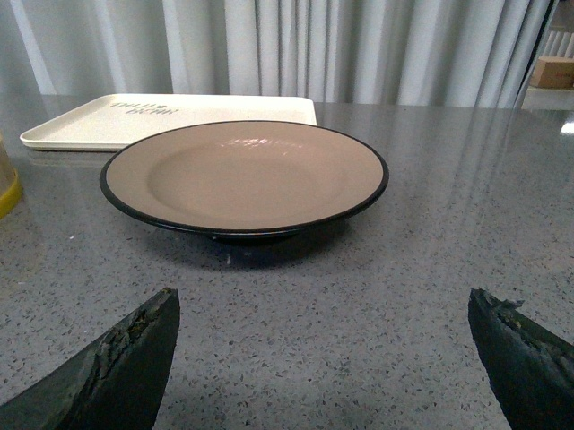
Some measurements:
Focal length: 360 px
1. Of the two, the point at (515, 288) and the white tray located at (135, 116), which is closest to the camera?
The point at (515, 288)
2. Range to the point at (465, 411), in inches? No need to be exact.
Roughly 7 in
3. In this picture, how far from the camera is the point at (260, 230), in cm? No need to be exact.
Roughly 21 cm
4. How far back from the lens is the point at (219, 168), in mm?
Roughly 349 mm
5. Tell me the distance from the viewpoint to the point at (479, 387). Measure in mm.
Roughly 177 mm
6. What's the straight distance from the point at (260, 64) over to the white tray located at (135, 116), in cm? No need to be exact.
Roughly 25 cm
